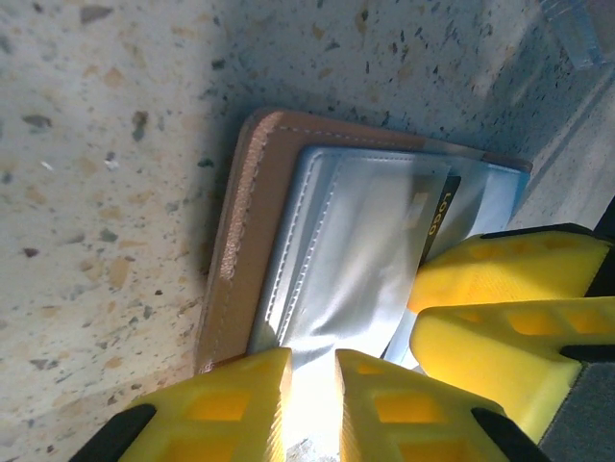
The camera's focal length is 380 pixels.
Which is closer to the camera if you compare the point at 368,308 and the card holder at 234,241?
It looks like the card holder at 234,241 is nearer.
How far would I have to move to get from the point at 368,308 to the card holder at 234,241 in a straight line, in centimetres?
My estimate is 5.7 centimetres.
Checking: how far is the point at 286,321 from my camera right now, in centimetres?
Close to 8.5 centimetres.
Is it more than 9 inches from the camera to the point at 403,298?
No.
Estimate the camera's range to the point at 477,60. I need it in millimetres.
Depth: 108 millimetres.
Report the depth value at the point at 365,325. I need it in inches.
Estimated at 4.4 inches.
